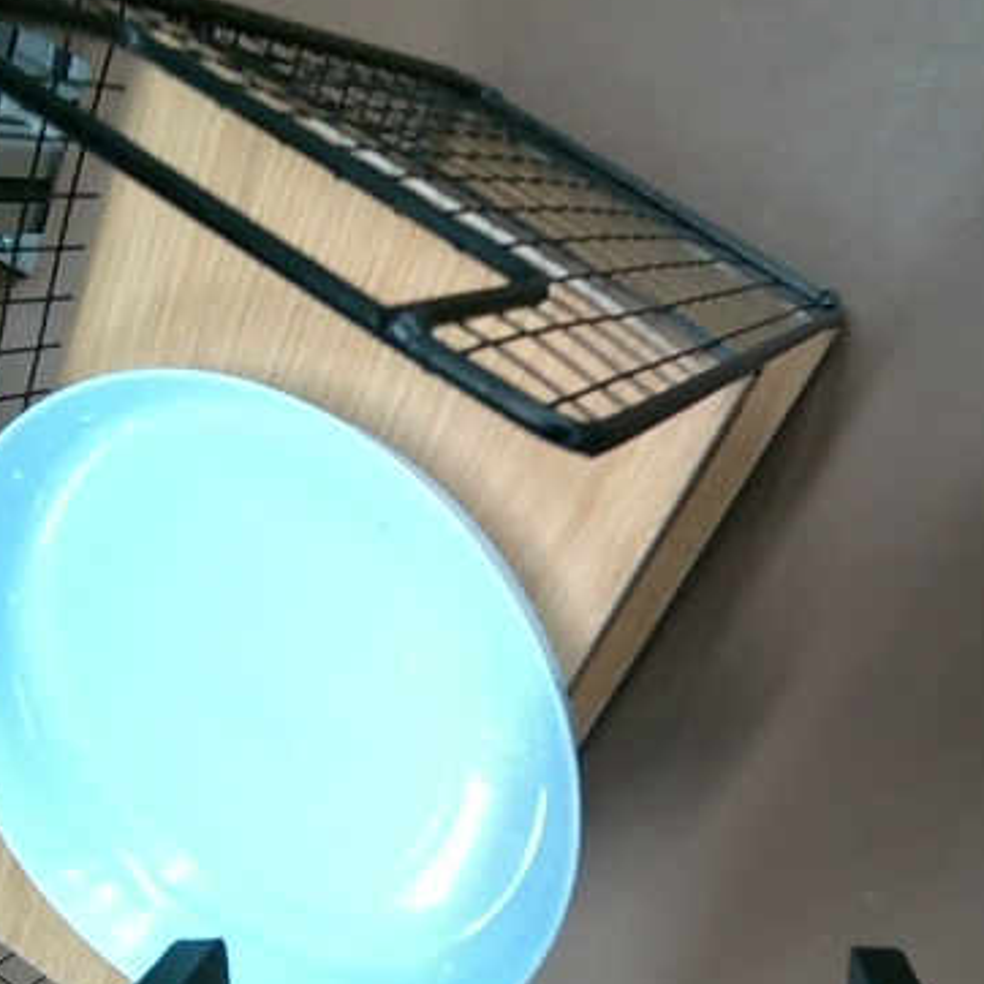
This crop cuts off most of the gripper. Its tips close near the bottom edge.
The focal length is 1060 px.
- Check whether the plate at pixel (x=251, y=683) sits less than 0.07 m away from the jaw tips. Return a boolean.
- False
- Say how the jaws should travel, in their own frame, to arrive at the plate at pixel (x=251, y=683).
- Left 0.083 m, up 0.023 m, forward 0.113 m
